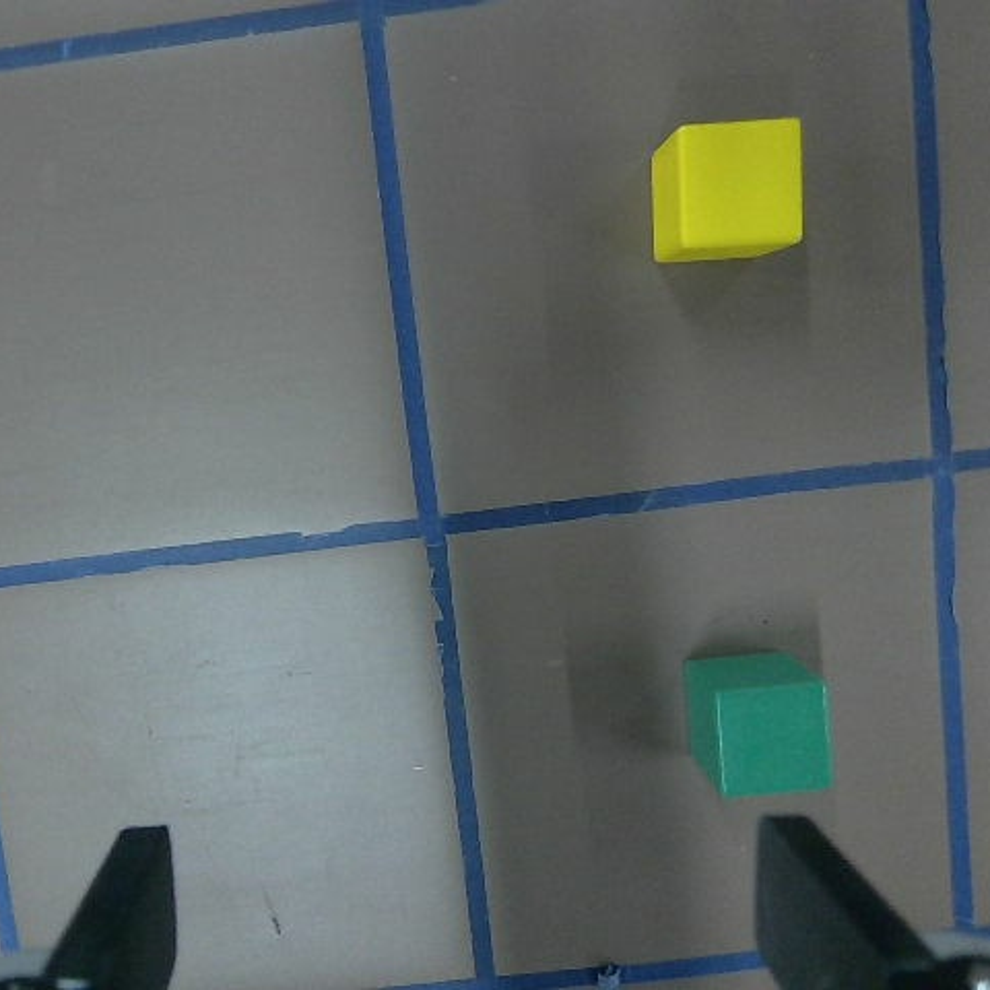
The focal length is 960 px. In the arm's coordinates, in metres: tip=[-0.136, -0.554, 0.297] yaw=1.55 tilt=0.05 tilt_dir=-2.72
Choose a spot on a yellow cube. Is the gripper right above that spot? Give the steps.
Yellow cube: at (729, 180)
Spot straight below the gripper: (426, 572)
Error right in the picture ≈ 0.126 m
Error up in the picture ≈ 0.167 m
Picture right, in the arm's axes = (cos(yaw), sin(yaw)) = (cos(1.55), sin(1.55)) = (0.021, 1.000)
Picture up, in the arm's axes = (-sin(yaw), cos(yaw)) = (-1.000, 0.021)
Move = error right × picture right + error up × picture up = 0.126 × (0.021, 1.000) + 0.167 × (-1.000, 0.021) = (-0.164, 0.130) m
Goal = tip + move = (-0.136, -0.554) + (-0.164, 0.130) = (-0.300, -0.424) m
Distance to move = √((-0.164)² + 0.130²) = 0.209 m
Lined up (within 0.02 m)? 0.209 ≥ 0.02, so no
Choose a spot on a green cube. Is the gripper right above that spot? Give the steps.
Green cube: at (760, 722)
Spot straight below the gripper: (426, 572)
Error right in the picture ≈ 0.142 m
Error up in the picture ≈ -0.062 m
Picture right, in the arm's axes = (cos(yaw), sin(yaw)) = (cos(1.55), sin(1.55)) = (0.021, 1.000)
Picture up, in the arm's axes = (-sin(yaw), cos(yaw)) = (-1.000, 0.021)
Move = error right × picture right + error up × picture up = 0.142 × (0.021, 1.000) + (-0.062) × (-1.000, 0.021) = (0.065, 0.141) m
Goal = tip + move = (-0.136, -0.554) + (0.065, 0.141) = (-0.071, -0.413) m
Distance to move = √(0.065² + 0.141²) = 0.155 m
Lined up (within 0.02 m)? 0.155 ≥ 0.02, so no
